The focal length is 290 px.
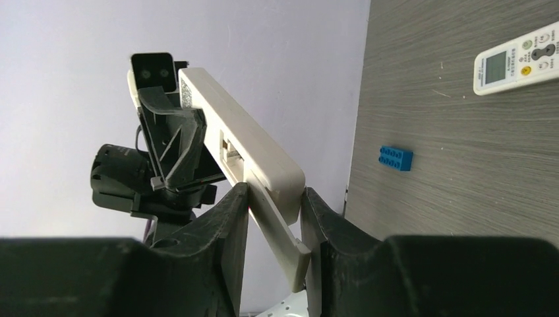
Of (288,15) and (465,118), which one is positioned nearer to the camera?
(465,118)

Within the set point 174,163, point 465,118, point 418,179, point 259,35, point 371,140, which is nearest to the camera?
point 174,163

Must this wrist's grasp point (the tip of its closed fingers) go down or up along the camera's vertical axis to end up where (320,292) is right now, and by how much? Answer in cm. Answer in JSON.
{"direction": "down", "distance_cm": 2.9}

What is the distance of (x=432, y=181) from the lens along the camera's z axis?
41.3 centimetres

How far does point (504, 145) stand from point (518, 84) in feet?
0.22

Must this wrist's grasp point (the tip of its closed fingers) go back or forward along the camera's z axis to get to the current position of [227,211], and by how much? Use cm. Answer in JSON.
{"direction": "back", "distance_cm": 4.4}

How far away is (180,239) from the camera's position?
77mm

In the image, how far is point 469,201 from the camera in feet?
1.15

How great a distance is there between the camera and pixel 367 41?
2.036 ft

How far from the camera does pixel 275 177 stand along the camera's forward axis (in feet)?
0.42

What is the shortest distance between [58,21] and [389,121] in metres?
0.68

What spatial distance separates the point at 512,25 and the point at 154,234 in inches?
18.06

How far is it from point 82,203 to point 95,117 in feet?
0.64

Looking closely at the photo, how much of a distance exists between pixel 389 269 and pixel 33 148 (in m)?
0.77

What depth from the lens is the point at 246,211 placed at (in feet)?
0.46

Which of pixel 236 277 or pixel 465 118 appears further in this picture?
pixel 465 118

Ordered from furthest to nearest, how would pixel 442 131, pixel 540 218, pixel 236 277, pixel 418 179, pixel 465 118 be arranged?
pixel 418 179, pixel 442 131, pixel 465 118, pixel 540 218, pixel 236 277

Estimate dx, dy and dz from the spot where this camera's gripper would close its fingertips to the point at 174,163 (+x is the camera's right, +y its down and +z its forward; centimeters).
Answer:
(-8.7, -1.3, 9.0)

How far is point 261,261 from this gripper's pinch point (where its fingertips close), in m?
0.64

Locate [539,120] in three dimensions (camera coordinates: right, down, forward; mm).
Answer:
(253, -38, 276)

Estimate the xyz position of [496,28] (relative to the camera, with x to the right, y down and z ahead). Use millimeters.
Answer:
(248, -151, 325)

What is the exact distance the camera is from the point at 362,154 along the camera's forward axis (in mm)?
616

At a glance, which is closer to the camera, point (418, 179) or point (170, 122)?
point (170, 122)

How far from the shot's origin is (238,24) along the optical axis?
643 mm

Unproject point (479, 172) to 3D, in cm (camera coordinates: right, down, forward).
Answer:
(23.7, 1.6, 33.8)

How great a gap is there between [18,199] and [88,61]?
1.076 feet

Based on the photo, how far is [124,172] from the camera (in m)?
0.31
